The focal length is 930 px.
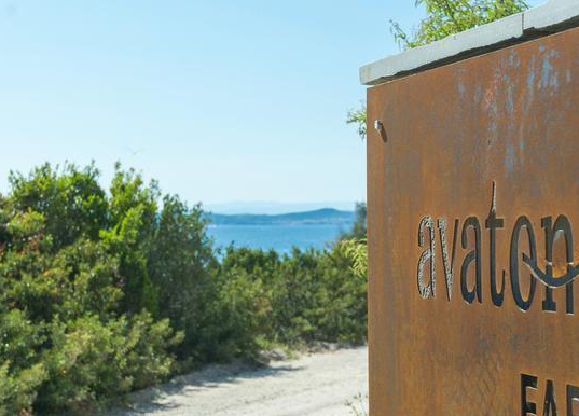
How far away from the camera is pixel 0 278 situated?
42.0 feet

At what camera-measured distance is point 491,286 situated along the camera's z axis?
1.84 m

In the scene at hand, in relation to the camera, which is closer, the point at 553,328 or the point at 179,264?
the point at 553,328

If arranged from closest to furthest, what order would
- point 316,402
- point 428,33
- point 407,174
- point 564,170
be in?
point 564,170, point 407,174, point 428,33, point 316,402

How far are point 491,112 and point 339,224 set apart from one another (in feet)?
175

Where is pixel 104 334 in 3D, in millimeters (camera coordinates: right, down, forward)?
(-2429, 1661, 12137)

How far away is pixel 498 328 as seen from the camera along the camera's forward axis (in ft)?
5.93

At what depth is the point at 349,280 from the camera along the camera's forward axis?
18.4 metres

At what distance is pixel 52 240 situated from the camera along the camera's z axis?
46.6 feet

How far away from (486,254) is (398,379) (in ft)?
1.64

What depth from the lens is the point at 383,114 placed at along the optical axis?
2353 millimetres

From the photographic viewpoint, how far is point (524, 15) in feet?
5.98

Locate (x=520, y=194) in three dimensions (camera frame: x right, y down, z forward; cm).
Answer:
(44, -3, 176)

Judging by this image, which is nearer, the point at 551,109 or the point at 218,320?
the point at 551,109

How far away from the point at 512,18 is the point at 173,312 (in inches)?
541

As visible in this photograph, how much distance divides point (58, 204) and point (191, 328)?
9.42ft

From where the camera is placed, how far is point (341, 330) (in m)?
17.5

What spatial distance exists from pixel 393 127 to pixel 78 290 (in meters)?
11.5

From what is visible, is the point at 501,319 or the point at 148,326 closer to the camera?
the point at 501,319

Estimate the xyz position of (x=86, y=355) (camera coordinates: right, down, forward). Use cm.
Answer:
(-257, 187, 1173)

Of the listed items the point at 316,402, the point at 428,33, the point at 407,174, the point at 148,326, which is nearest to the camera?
the point at 407,174

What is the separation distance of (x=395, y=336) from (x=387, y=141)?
486 mm

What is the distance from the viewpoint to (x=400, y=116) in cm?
225
